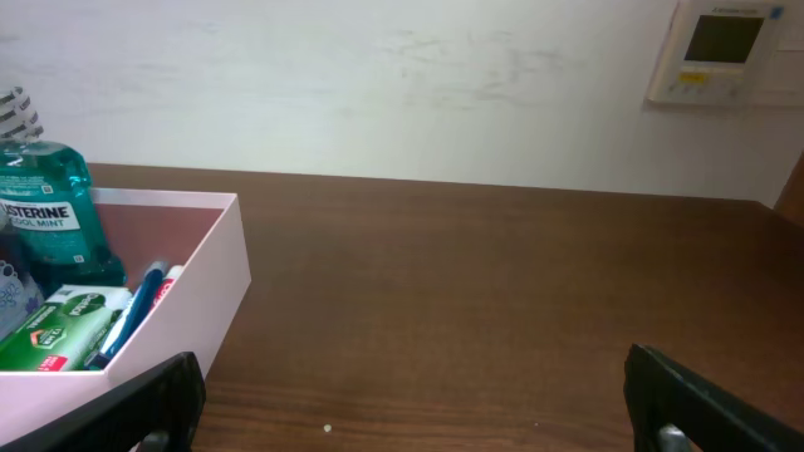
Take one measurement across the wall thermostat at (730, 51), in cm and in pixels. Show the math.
True size ≈ 13.3 cm
Endpoints: (663, 48), (770, 54)
Size in the image = sqrt((770 - 663)^2 + (54 - 48)^2) = 107 px
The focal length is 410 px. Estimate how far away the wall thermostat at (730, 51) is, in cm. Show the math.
Distance = focal length * true size / size in the image = 410 * 13.3 / 107 = 51.0 cm
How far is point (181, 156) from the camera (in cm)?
61.4
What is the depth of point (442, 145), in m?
0.594
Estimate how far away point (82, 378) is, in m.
0.178
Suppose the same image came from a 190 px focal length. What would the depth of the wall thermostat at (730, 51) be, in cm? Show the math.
Distance = focal length * true size / size in the image = 190 * 13.3 / 107 = 23.6 cm
